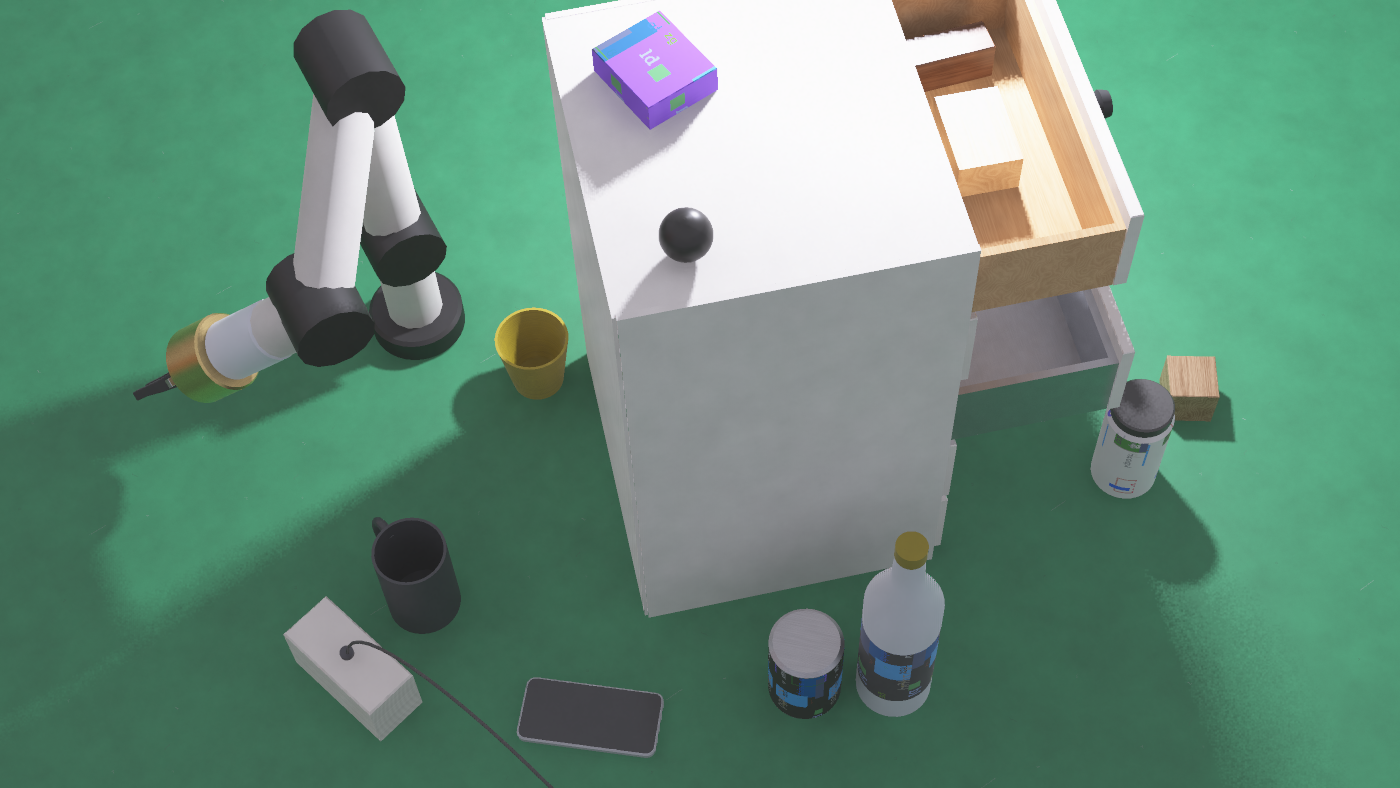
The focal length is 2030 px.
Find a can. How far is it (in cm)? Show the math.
Position in the image: (805, 663)
Edge pixels: (768, 664), (842, 664)
Span in pixels = 842 − 768 = 74 px
True span ≈ 7.1 cm
Distance = focal length × true span ÷ span in pixels = 2030 × 7.1 ÷ 74 = 194.8 cm
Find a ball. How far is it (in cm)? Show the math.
Position in the image: (685, 234)
Edge pixels: (686, 207), (686, 262)
Span in pixels = 262 − 207 = 55 px
True span ≈ 4.4 cm
Distance = focal length × true span ÷ span in pixels = 2030 × 4.4 ÷ 55 = 162.4 cm
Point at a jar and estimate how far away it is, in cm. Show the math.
Position in the image: (1133, 439)
Edge pixels: (1101, 427), (1164, 449)
Span in pixels = √((1164 − 1101)² + (449 − 427)²) = 67 px
True span ≈ 6.7 cm
Distance = focal length × true span ÷ span in pixels = 2030 × 6.7 ÷ 67 = 203.0 cm
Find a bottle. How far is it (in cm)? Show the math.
Position in the image: (900, 631)
Edge pixels: (862, 617), (940, 630)
Span in pixels = √((940 − 862)² + (630 − 617)²) = 79 px
True span ≈ 7.3 cm
Distance = focal length × true span ÷ span in pixels = 2030 × 7.3 ÷ 79 = 187.6 cm
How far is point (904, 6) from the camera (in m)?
1.872
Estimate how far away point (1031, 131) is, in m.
1.861
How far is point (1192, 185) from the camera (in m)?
2.383
